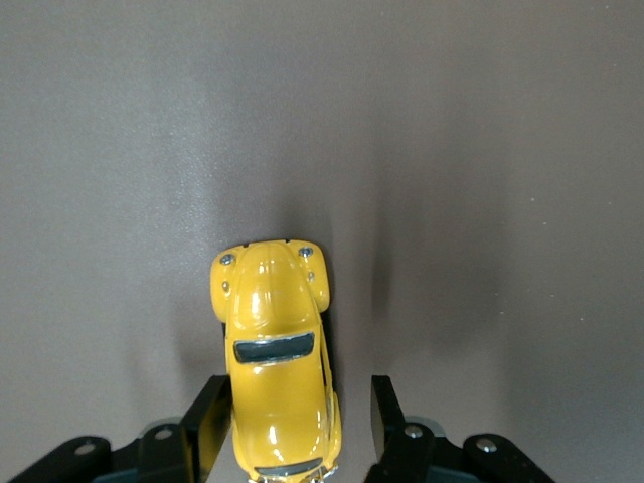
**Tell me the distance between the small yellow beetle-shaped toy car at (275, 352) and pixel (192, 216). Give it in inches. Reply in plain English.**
Straight-line distance, the small yellow beetle-shaped toy car at (275, 352) to pixel (192, 216): 2.7 inches.

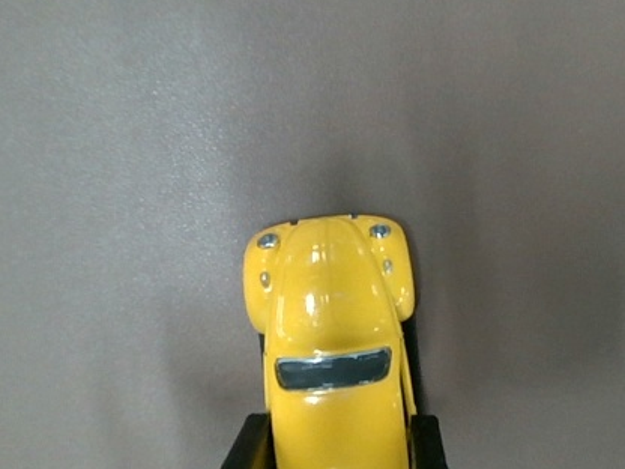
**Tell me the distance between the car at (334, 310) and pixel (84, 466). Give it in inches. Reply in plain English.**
Straight-line distance, the car at (334, 310) to pixel (84, 466): 3.7 inches.

